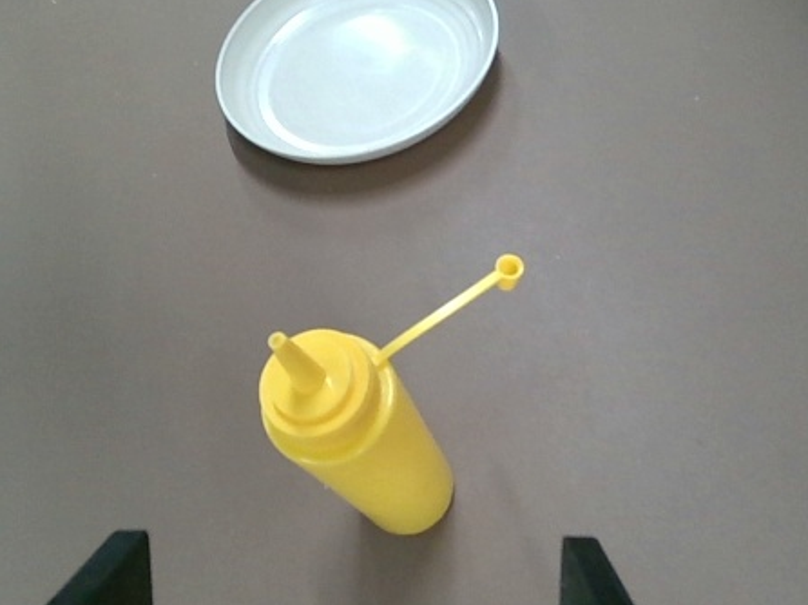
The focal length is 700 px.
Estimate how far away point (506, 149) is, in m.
0.44
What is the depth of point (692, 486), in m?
0.33
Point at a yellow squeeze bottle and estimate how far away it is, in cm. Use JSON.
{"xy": [341, 415], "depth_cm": 22.0}
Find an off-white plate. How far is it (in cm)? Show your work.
Pixel: (354, 58)
Endpoints: (220, 102), (495, 10)
Size in the image = √((495 − 220)² + (102 − 10)²) = 290 px
Actual size ≈ 19.7 cm
Depth = focal length × actual size / size in the image = 700 × 19.7 / 290 = 47.6 cm
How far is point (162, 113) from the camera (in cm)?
52.0
